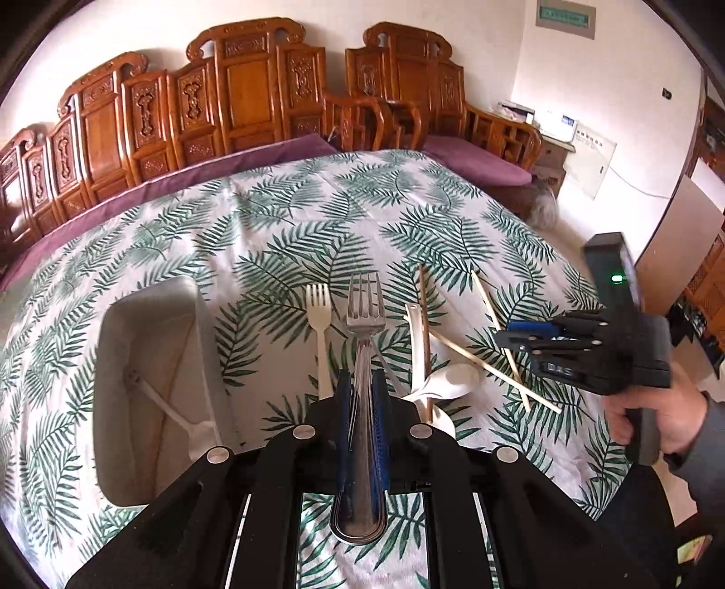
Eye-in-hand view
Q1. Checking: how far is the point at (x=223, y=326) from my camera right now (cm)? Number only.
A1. 26.9

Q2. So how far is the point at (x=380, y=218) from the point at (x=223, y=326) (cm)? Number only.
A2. 27.9

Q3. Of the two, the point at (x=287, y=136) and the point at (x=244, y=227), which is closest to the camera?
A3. point at (x=244, y=227)

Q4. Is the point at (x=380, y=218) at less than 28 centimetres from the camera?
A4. no

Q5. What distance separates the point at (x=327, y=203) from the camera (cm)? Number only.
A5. 44.2

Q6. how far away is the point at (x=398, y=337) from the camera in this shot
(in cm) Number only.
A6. 27.5

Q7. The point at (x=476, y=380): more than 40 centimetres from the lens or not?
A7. no

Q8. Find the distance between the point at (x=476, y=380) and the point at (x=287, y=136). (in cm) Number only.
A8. 122.9

